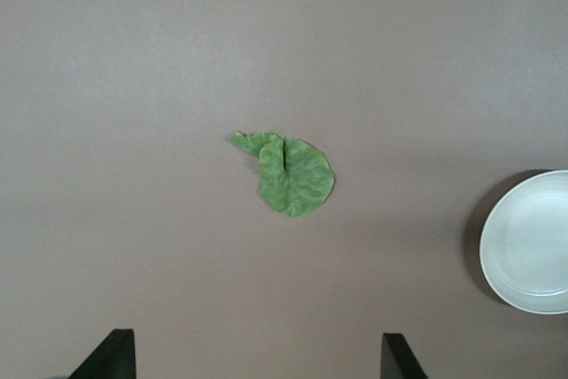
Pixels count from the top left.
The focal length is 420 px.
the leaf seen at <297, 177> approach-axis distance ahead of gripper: 40.3 cm.
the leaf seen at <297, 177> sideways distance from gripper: Right: 2.6 cm.
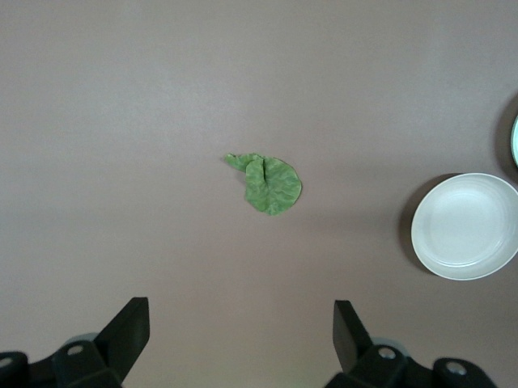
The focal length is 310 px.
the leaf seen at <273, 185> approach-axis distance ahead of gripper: 41.1 cm.
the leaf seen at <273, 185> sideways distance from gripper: Right: 3.2 cm.
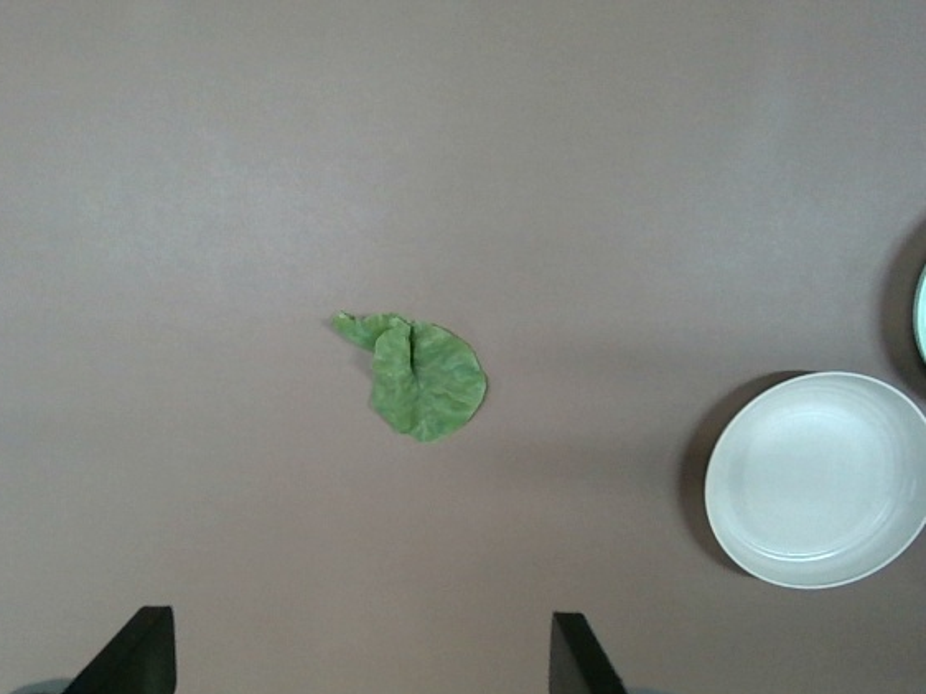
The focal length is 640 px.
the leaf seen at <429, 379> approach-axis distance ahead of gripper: 41.1 cm.
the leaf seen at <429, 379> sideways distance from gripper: Right: 3.2 cm.
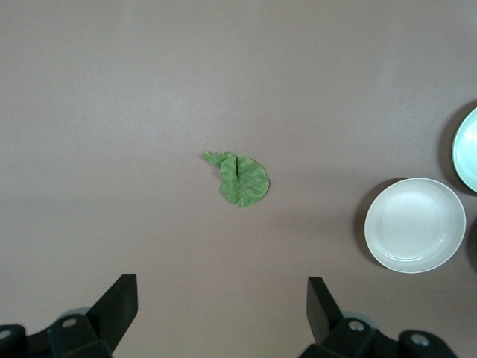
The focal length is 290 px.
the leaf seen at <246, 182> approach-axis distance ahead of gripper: 43.5 cm.
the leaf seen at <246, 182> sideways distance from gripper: Right: 2.1 cm.
